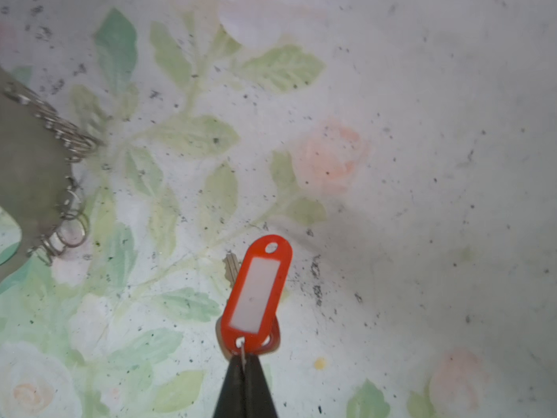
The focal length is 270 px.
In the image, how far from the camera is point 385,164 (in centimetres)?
18.4

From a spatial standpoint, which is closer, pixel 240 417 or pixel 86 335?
pixel 240 417

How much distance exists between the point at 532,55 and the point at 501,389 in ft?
0.647

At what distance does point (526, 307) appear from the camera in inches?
7.43

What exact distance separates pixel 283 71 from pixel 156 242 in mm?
138

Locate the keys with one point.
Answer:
[257, 292]

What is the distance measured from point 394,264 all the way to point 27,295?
0.258 meters

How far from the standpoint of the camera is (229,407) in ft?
0.219

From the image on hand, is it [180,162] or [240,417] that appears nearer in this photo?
[240,417]

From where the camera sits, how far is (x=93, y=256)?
6.75 inches

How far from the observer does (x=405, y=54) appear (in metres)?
0.186

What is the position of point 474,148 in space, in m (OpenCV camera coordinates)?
(0.121, -0.035, 0.188)

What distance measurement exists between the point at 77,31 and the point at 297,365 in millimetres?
264

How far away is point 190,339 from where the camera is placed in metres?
0.175

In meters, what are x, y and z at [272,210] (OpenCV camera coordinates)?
(-0.005, 0.002, 0.179)

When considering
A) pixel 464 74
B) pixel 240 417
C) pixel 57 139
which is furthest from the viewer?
pixel 464 74

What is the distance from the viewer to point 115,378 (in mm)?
172

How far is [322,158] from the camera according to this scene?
0.182m
